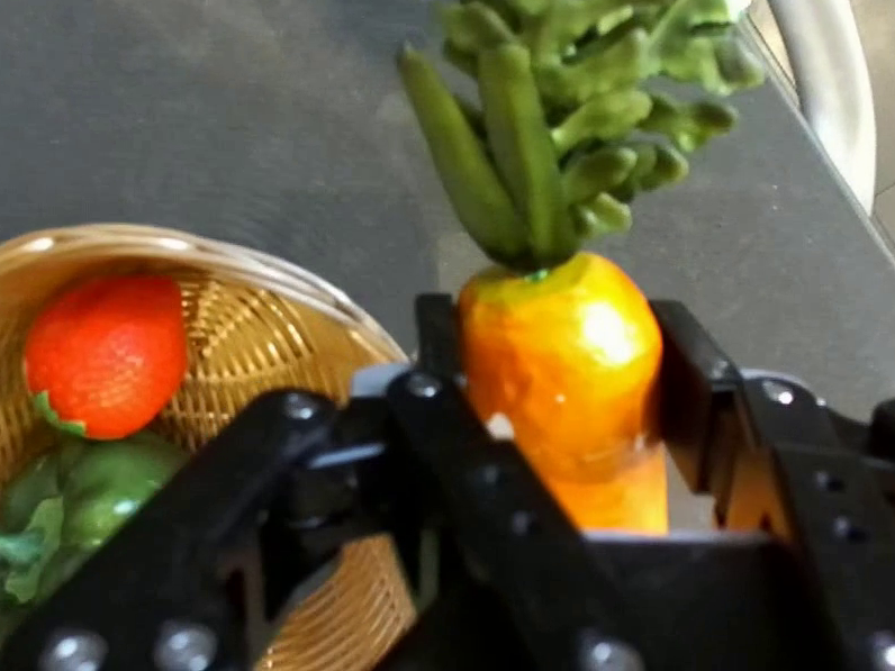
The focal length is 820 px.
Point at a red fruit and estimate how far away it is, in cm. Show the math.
Position in the image: (109, 355)
Endpoints: (99, 277), (112, 438)
Size in the image = sqrt((112 - 99)^2 + (438 - 277)^2) = 162 px
Real size: about 4.4 cm
Depth = focal length * real size / size in the image = 820 * 4.4 / 162 = 22.3 cm
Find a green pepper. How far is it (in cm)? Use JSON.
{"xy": [101, 490], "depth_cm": 22.3}
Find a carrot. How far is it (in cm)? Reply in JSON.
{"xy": [562, 390], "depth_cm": 14.1}
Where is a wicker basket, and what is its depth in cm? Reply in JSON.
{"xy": [249, 311], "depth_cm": 23.9}
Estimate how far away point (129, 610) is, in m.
0.08
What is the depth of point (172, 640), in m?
0.08
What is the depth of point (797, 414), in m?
0.12
